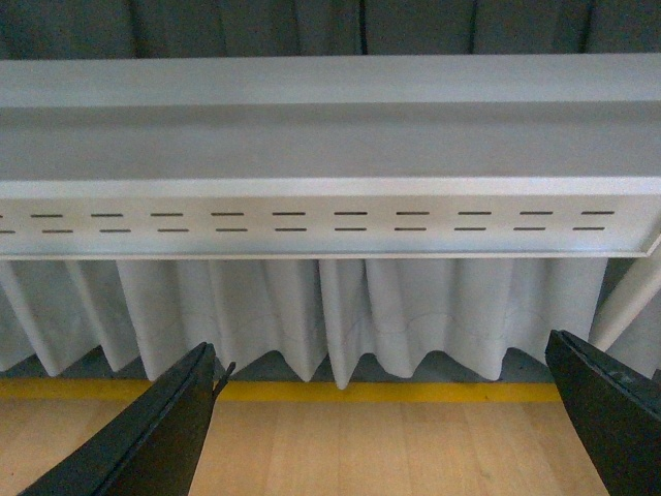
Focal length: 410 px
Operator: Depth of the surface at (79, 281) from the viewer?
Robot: Roughly 70.2cm from the viewpoint.
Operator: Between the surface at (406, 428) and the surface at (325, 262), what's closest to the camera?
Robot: Pretty sure it's the surface at (325, 262).
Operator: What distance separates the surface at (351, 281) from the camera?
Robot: Approximately 69.1cm.
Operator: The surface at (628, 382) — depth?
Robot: I'd estimate 7.7cm.
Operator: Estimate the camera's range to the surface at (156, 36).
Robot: 54.9cm.
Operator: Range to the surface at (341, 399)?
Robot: Close to 80.5cm.
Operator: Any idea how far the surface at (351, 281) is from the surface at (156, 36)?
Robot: 45.6cm
